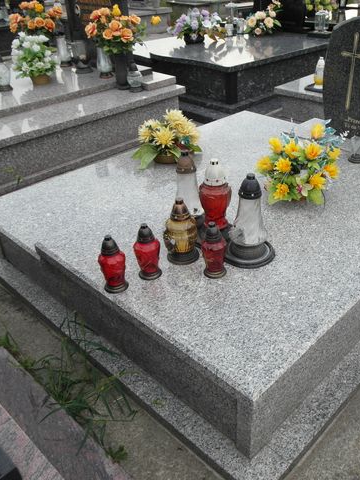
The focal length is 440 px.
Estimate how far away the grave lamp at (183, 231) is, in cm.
180.2
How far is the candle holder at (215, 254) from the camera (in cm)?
172.0
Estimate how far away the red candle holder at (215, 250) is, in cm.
172.0
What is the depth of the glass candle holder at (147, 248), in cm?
159.4
